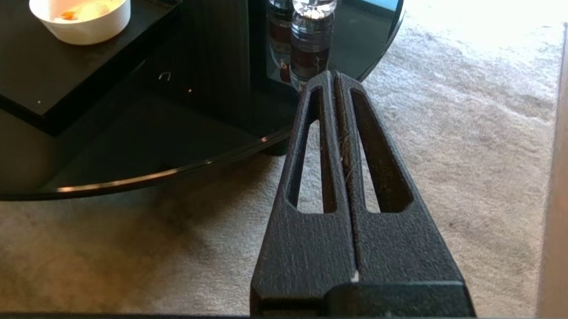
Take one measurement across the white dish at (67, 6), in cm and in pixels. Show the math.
Physical size: about 12.0 cm
Edges: (29, 6), (130, 6)
Apparent size = 130 - 29 = 101 px
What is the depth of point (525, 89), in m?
1.16
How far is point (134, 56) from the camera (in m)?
0.52
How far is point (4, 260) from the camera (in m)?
0.76
